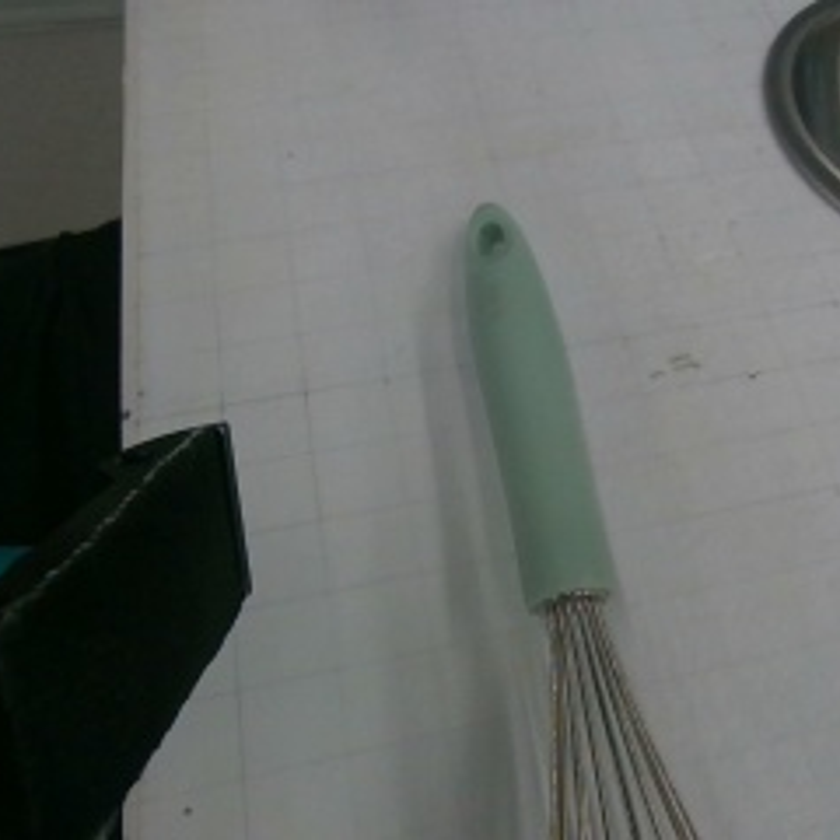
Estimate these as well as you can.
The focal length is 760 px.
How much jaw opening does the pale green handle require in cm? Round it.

2

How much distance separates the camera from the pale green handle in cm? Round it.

20

